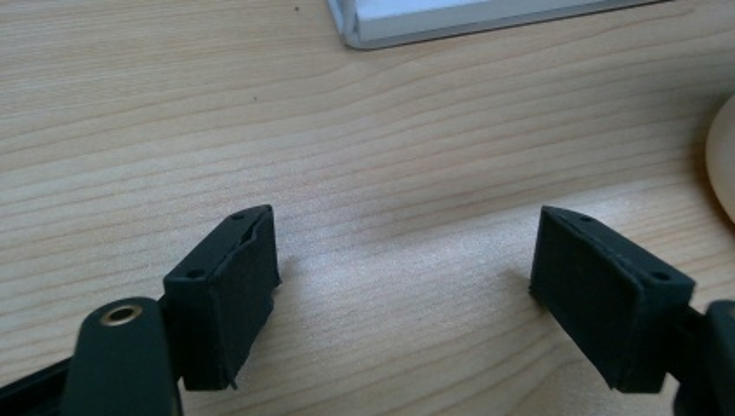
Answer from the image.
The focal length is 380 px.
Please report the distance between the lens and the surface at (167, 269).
0.11 meters.

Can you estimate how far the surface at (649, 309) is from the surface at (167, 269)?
0.11 meters.

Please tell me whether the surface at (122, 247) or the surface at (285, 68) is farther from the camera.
The surface at (285, 68).

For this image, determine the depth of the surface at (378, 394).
0.09 meters.

